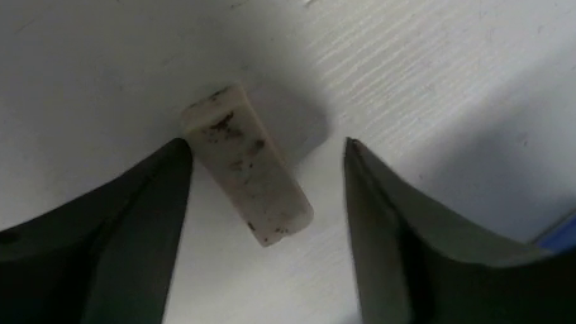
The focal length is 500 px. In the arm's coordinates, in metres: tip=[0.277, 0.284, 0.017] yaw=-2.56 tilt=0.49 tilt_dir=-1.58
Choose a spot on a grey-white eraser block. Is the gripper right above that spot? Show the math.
Grey-white eraser block: at (225, 133)
Spot straight below the gripper: (265, 148)
Offset right in the image ≈ -0.013 m
Offset up in the image ≈ 0.010 m
Image right, in the arm's axes = (cos(yaw), sin(yaw)) = (cos(-2.56), sin(-2.56)) = (-0.836, -0.549)
Image up, in the arm's axes = (-sin(yaw), cos(yaw)) = (0.549, -0.836)
Move = offset right · image right + offset up · image up = -0.013 · (-0.836, -0.549) + 0.010 · (0.549, -0.836) = (0.016, -0.001) m
Target = tip + move = (0.277, 0.284) + (0.016, -0.001) = (0.293, 0.283) m
Distance to move = √(0.016² + (-0.001)²) = 0.016 m
Lined up (within 0.02 m)? 0.016 < 0.02, so yes
